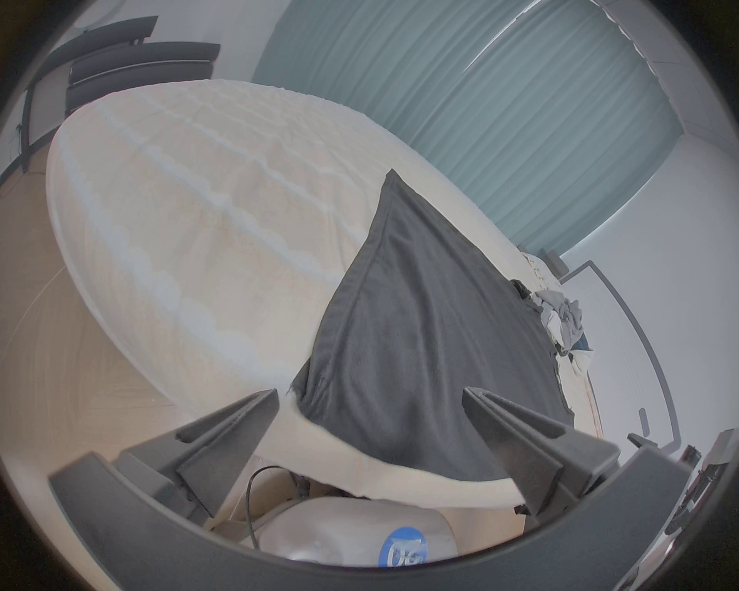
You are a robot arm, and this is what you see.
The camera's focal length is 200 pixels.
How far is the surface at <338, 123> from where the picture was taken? 47.0 centimetres.
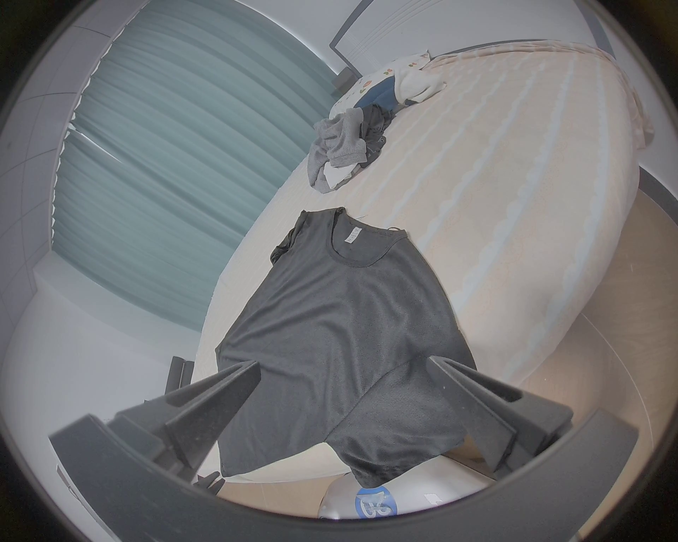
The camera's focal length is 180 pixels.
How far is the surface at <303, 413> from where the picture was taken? 20.0 centimetres.
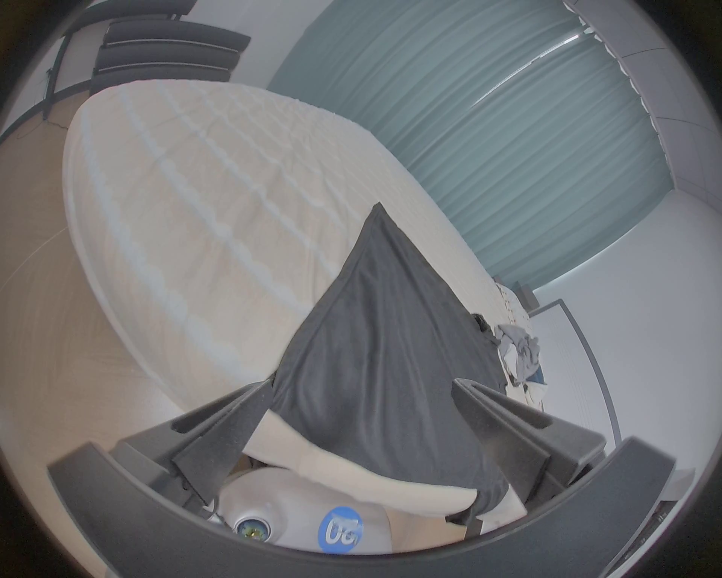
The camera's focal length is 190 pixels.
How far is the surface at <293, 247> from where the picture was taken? 21.3 centimetres.
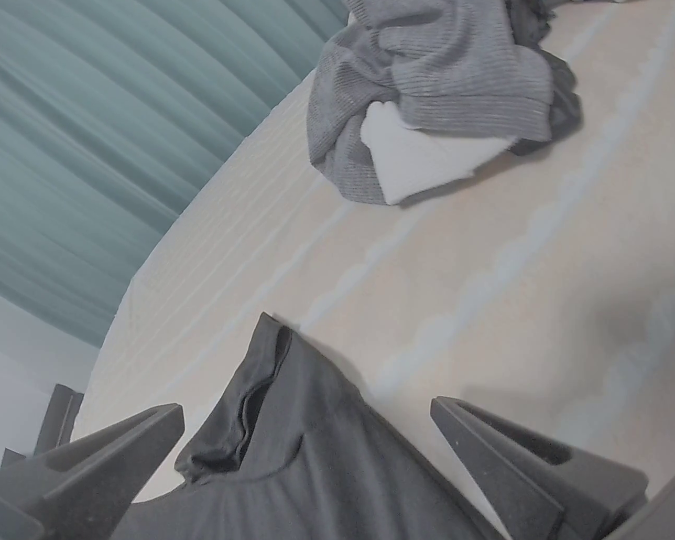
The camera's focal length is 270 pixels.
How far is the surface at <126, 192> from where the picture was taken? 115.3 centimetres.
